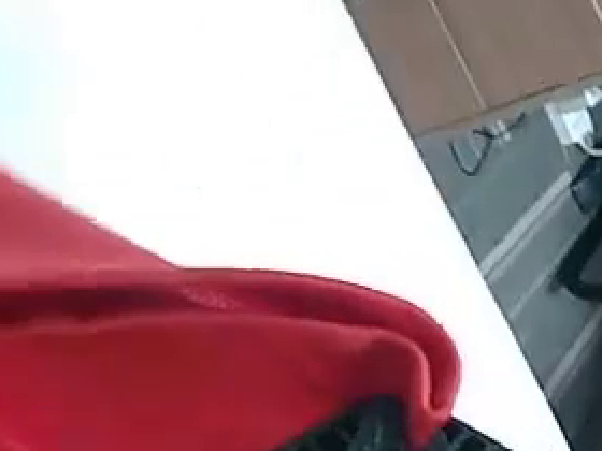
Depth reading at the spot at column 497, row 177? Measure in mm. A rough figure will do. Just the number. 1511
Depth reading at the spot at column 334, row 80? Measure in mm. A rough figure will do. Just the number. 273
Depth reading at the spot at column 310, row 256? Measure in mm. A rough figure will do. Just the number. 252
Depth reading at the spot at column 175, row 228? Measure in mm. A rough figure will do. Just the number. 227
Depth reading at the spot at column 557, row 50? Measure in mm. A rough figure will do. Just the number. 1071
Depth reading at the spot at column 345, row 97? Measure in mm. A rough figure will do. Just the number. 274
